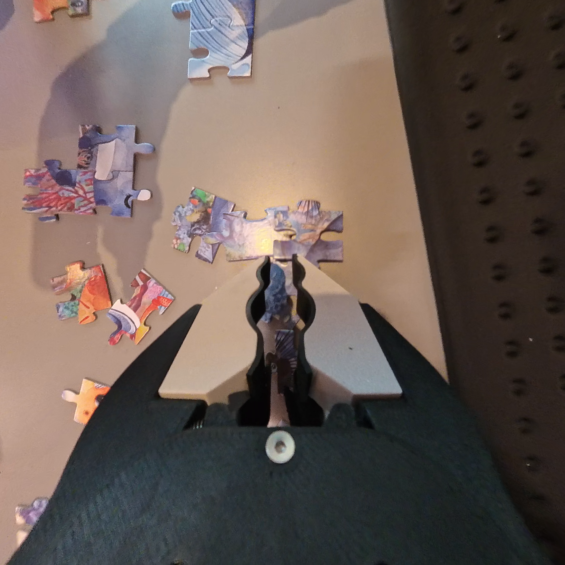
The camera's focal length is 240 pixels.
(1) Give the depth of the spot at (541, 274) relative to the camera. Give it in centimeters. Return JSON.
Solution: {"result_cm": 12.9}
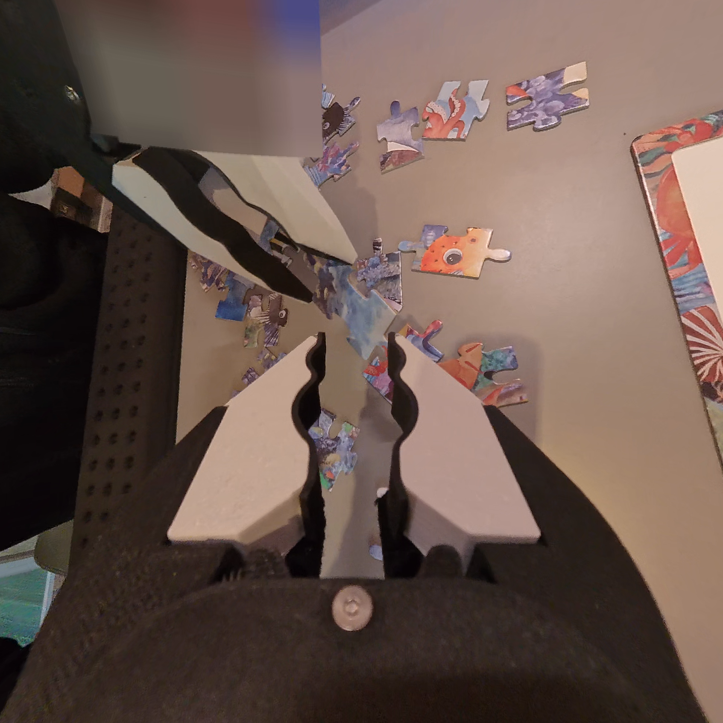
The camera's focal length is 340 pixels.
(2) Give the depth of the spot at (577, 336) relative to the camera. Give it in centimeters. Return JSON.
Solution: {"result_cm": 19.5}
